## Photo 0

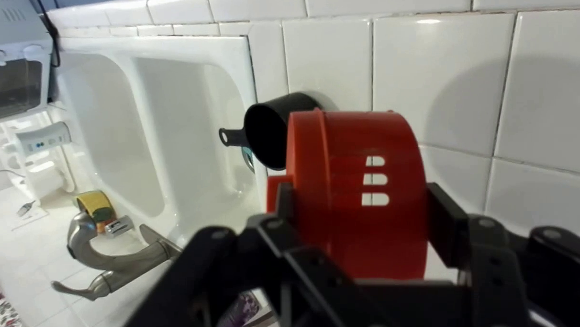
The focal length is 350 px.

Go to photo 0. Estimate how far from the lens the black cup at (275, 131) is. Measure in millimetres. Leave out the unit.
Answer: 406
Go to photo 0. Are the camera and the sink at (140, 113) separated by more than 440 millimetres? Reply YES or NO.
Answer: YES
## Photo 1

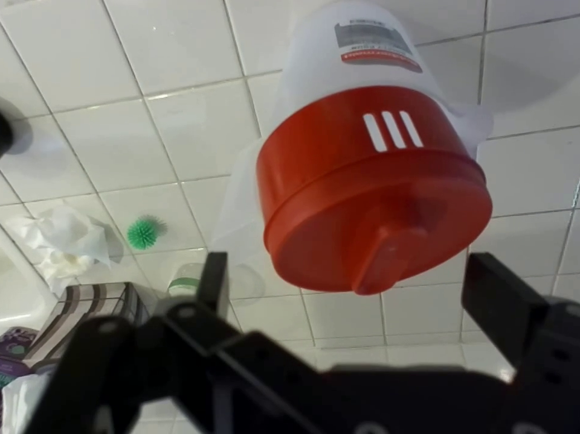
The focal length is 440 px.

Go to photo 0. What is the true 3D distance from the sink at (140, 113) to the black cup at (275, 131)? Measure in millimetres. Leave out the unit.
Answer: 495
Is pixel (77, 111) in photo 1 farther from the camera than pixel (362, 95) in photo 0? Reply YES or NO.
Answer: YES
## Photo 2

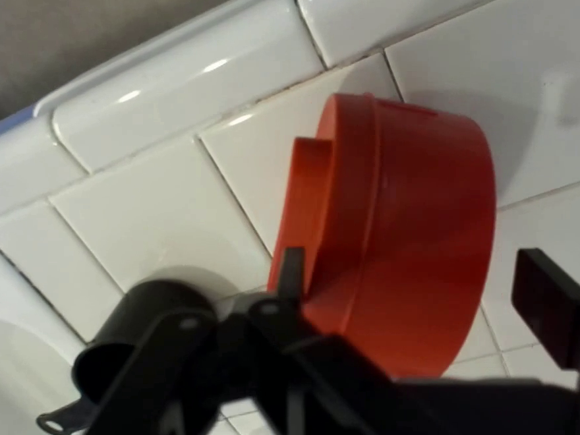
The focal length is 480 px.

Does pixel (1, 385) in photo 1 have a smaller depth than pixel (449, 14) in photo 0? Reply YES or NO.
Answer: NO
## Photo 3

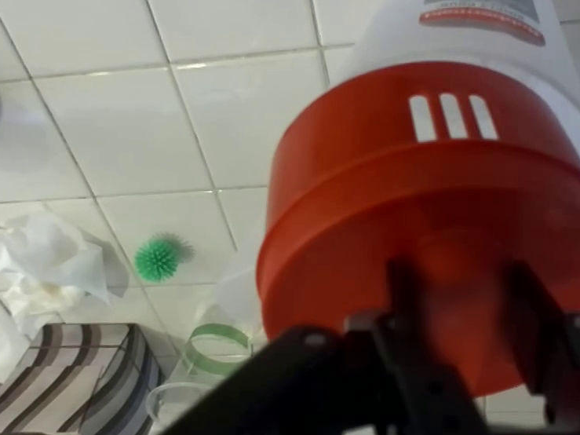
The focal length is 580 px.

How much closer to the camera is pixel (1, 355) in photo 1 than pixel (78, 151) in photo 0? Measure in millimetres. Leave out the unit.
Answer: 410
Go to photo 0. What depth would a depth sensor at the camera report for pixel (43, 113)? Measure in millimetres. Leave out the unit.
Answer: 1162
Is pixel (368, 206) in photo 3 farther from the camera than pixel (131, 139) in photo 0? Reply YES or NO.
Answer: NO
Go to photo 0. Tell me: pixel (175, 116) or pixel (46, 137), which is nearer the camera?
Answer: pixel (175, 116)
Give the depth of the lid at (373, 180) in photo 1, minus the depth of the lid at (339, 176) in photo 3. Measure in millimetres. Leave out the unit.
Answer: 44
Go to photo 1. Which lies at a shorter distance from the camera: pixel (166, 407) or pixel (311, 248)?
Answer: pixel (311, 248)
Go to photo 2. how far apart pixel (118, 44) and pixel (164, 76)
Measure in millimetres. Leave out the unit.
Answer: 1111
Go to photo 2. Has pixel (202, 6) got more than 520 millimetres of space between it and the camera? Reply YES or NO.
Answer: YES
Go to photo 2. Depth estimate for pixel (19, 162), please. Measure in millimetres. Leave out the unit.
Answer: 304
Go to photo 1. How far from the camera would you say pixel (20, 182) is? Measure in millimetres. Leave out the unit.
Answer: 548
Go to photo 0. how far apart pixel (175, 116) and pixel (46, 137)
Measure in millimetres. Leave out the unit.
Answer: 535
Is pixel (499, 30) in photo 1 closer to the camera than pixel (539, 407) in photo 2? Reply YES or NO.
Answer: NO
